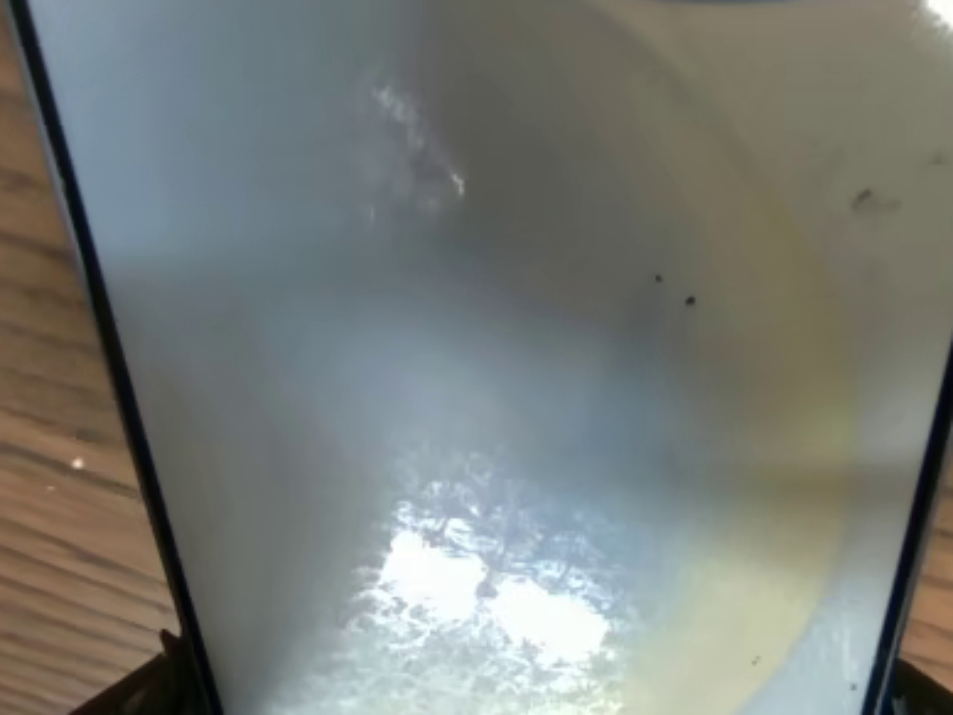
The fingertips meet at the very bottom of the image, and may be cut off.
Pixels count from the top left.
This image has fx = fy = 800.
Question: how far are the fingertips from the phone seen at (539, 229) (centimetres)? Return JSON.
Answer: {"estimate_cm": 5.6}

